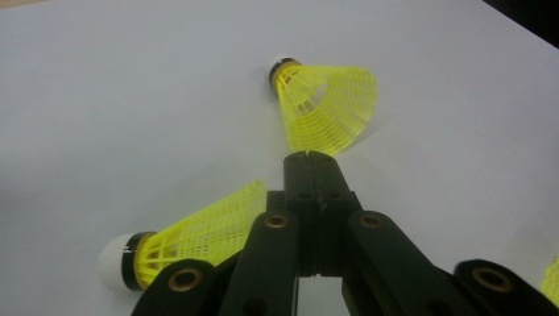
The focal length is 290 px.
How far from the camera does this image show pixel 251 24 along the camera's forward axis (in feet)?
0.846

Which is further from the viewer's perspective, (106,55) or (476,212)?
(106,55)

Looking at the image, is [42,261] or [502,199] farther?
[502,199]

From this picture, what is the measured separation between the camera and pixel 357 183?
0.186m

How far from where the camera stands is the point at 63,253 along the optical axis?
5.68 inches

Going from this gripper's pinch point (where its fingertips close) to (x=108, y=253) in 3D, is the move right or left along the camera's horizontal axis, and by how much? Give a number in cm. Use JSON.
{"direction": "left", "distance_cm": 8.6}

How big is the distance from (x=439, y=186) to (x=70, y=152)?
238mm

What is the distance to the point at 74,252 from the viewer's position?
0.477 feet

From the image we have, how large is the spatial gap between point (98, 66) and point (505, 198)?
305 millimetres

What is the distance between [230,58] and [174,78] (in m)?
0.047

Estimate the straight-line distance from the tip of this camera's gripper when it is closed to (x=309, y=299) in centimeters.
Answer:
7.4

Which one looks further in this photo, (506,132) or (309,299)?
(506,132)

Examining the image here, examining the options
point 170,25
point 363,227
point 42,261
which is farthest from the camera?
point 170,25

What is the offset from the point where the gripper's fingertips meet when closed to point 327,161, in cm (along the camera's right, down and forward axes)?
(1.1, -0.6, 0.7)

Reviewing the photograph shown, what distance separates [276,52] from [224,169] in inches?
4.73

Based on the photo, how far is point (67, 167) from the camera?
16.8 cm

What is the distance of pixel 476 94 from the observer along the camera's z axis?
0.808 ft

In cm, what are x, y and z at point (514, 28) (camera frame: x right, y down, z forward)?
(25.4, -14.0, 30.7)

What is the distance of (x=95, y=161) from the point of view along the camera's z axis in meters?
0.172

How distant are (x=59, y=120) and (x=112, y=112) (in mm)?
31

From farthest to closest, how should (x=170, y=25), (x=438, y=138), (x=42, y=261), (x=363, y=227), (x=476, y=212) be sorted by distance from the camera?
1. (x=170, y=25)
2. (x=438, y=138)
3. (x=476, y=212)
4. (x=42, y=261)
5. (x=363, y=227)

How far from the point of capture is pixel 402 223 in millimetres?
176

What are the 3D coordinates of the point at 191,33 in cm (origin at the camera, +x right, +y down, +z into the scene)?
(-7.4, -10.5, 24.1)

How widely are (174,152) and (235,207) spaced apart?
0.187 feet

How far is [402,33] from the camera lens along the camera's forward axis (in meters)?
0.279

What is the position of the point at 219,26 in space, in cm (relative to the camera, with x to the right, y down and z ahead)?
(-5.3, -11.5, 25.0)

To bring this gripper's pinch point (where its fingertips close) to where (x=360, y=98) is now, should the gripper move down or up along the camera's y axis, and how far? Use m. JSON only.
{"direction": "up", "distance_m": 0.046}
